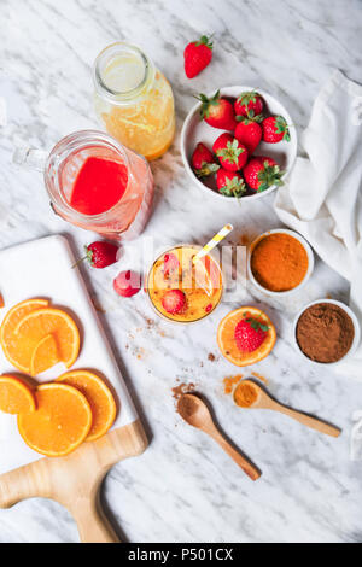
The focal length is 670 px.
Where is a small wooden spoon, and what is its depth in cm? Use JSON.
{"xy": [286, 410], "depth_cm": 73.5}
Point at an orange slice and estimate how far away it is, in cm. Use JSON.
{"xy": [94, 399], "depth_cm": 73.2}
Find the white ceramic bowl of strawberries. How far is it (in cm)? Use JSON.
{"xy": [239, 148], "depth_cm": 66.1}
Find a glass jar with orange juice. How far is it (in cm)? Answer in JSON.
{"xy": [134, 100], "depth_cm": 61.2}
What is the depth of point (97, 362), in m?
0.739
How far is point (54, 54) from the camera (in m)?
0.735
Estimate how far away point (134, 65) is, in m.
0.648
